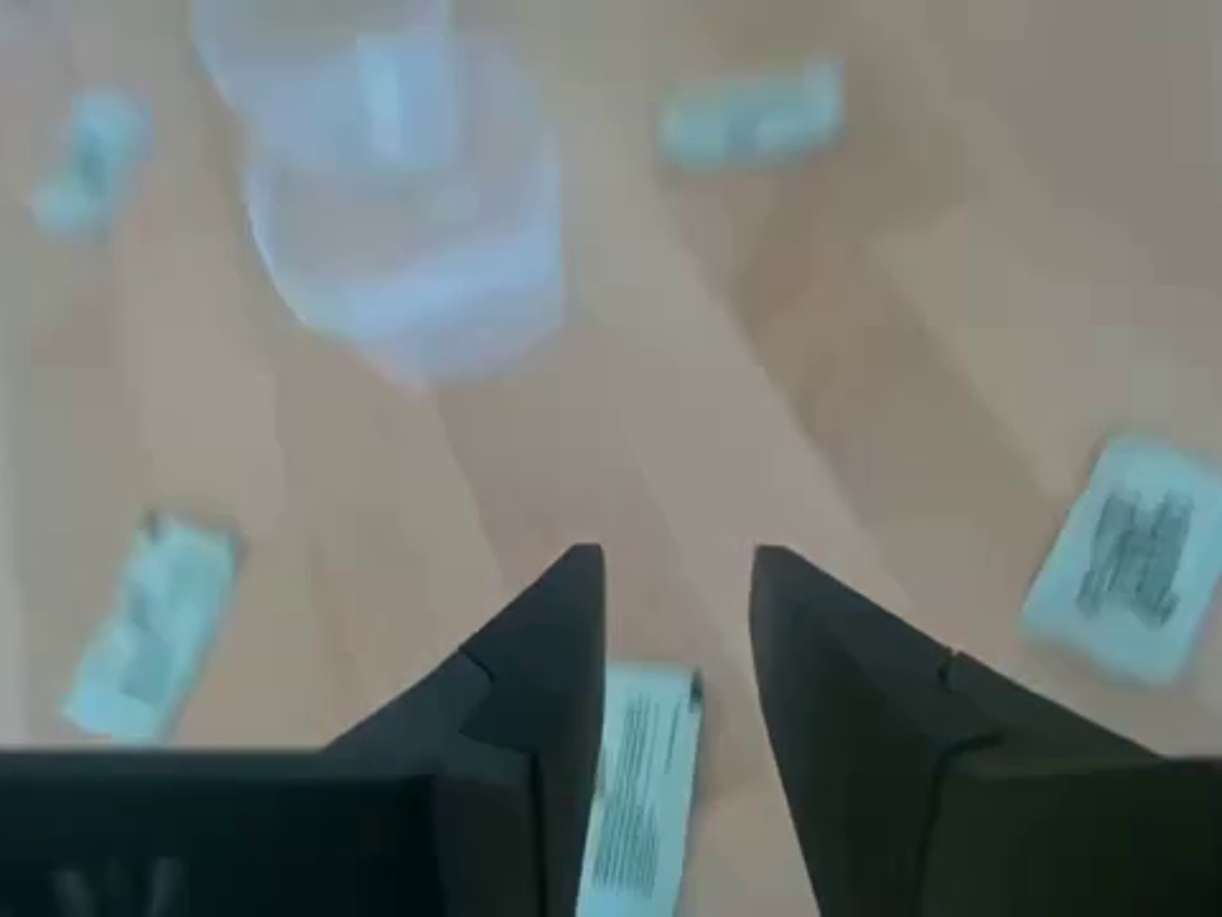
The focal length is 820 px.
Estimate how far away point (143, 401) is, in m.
0.27
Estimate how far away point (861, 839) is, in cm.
7.1
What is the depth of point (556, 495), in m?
0.23
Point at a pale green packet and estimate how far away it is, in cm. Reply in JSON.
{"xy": [156, 635], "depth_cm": 23.2}
